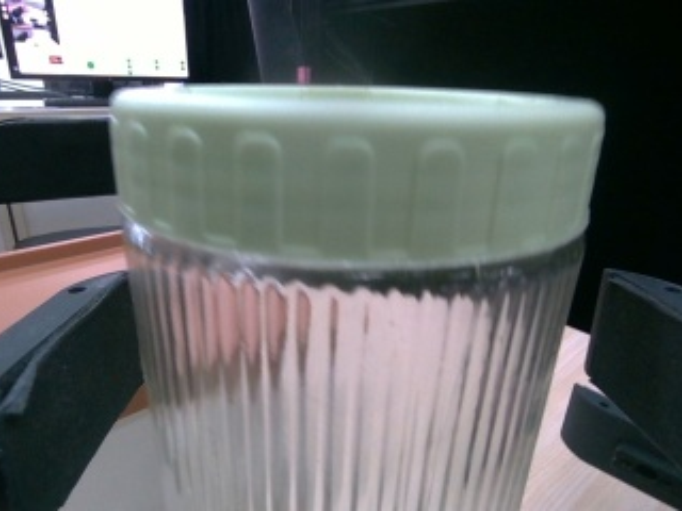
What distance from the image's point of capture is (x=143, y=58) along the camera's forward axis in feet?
5.37

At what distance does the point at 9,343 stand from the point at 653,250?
1266mm

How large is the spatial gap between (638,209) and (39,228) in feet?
5.04

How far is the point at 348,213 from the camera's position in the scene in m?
0.05

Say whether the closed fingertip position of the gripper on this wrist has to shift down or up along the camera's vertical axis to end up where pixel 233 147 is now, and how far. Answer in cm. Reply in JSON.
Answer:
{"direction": "up", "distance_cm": 1.9}

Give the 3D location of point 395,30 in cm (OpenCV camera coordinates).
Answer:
(15.4, -64.6, 133.2)

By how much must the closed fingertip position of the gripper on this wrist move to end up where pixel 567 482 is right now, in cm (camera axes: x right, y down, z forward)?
(9.9, 9.5, 10.0)

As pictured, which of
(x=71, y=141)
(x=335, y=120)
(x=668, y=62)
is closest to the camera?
(x=335, y=120)

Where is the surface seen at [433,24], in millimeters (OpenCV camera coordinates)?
(245, -617, 1242)

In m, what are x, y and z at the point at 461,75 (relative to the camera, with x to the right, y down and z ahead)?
(0.317, -0.478, 1.240)

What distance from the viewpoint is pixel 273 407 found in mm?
63

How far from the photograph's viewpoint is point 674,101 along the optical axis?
38.34 inches

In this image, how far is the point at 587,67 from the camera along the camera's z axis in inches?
41.17

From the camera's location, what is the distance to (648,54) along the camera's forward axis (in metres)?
0.97

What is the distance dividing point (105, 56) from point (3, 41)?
29.7 centimetres

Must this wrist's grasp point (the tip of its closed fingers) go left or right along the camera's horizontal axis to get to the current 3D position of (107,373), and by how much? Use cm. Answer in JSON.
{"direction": "left", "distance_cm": 4.4}

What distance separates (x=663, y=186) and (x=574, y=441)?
42.92 inches

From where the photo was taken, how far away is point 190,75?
69.24 inches

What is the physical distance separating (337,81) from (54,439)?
1544 mm

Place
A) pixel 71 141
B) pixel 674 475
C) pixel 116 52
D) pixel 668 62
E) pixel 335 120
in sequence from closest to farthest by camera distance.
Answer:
pixel 335 120, pixel 674 475, pixel 71 141, pixel 668 62, pixel 116 52

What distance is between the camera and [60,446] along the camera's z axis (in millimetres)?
64

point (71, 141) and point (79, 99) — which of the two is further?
point (79, 99)

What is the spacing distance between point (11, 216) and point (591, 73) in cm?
149.1

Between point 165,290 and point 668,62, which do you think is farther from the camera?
point 668,62

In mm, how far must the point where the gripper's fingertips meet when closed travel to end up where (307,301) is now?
59

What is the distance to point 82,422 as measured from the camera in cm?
7.0

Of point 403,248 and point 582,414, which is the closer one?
point 403,248
